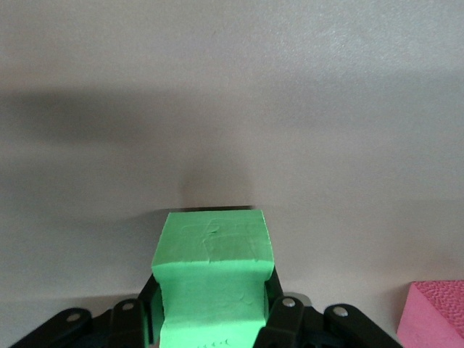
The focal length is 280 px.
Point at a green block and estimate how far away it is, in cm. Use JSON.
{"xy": [213, 264], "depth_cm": 13.3}
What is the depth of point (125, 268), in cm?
21.0
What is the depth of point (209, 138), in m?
0.18
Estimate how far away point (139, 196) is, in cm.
19.0
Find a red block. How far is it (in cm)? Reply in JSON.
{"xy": [432, 319], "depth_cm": 20.2}
